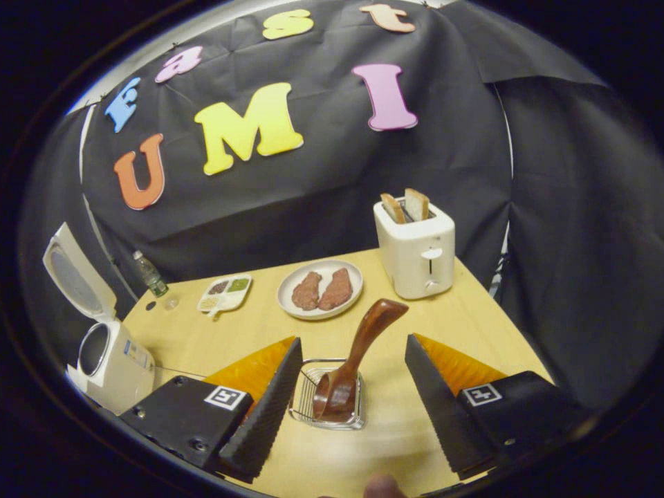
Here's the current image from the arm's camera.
Camera-wise, the toaster at (416, 253) or pixel (339, 269), which is closer?
The toaster at (416, 253)

how much behind the light wooden table at (234, 331) is the small divided condiment dish at (225, 292)
13.1 cm

depth check: pixel (222, 252) vs pixel (440, 221), which is farther
Pixel (222, 252)

For pixel (302, 211) and pixel (438, 250), whose distance to the camera is larger?
Pixel (302, 211)

